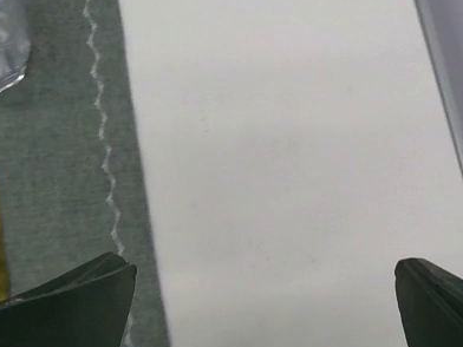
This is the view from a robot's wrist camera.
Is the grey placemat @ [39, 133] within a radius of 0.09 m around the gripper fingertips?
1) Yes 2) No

2

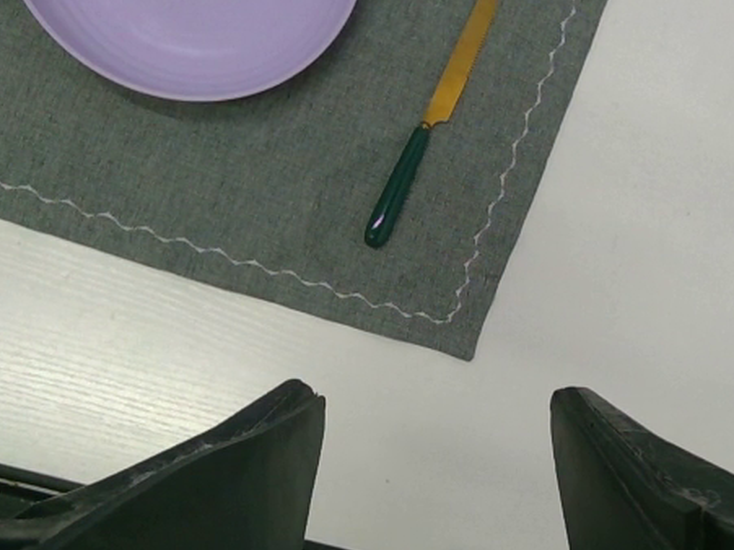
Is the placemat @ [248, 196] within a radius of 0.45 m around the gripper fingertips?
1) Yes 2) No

1

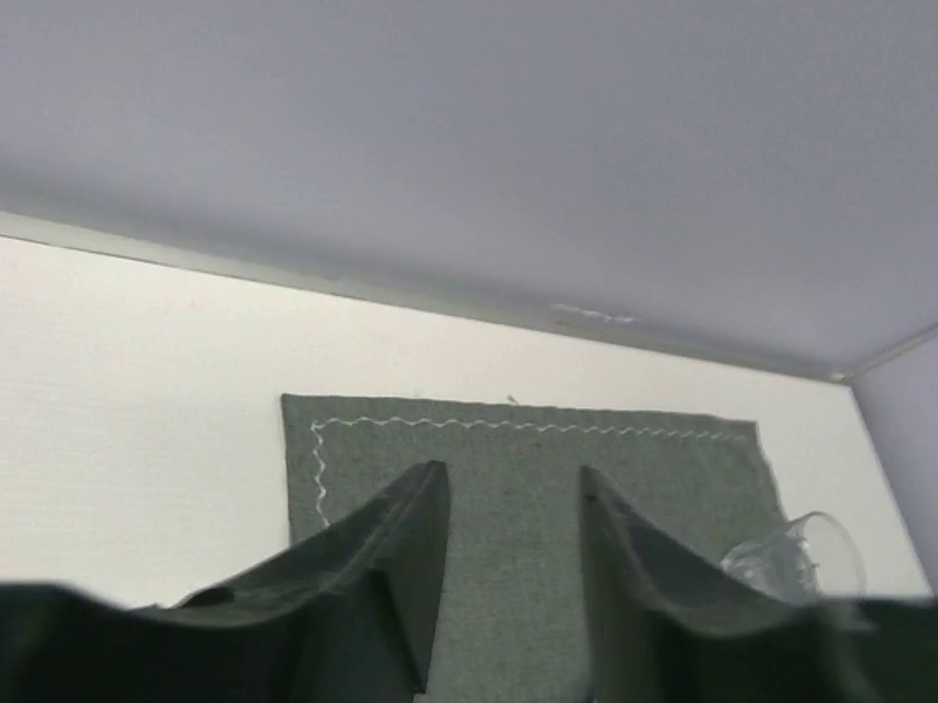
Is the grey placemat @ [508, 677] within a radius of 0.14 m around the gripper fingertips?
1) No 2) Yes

1

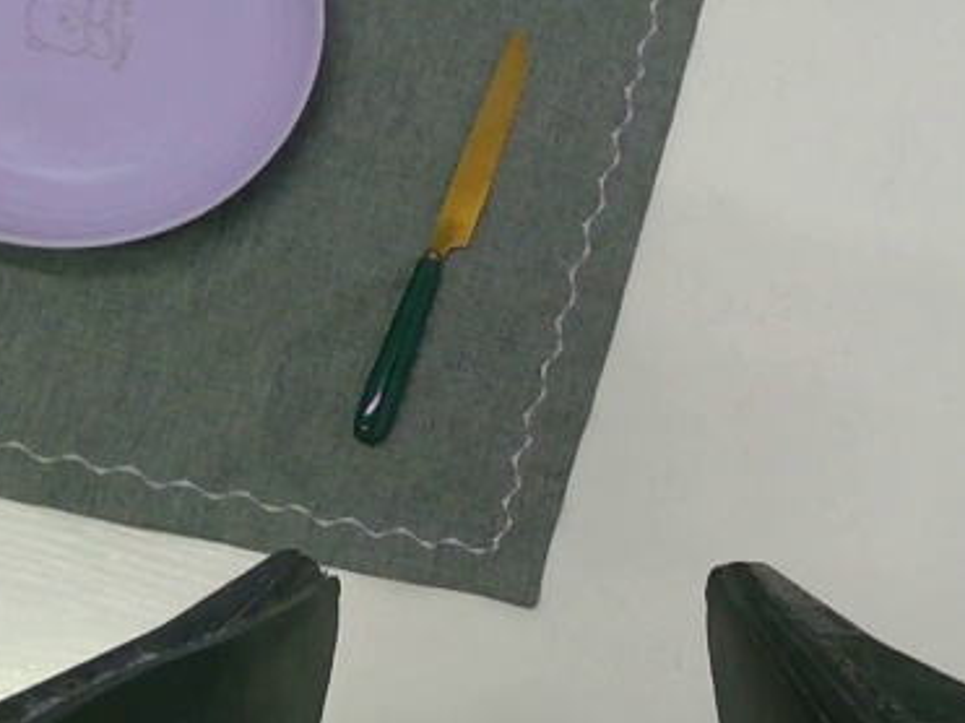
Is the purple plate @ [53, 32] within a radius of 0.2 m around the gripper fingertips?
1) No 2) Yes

1

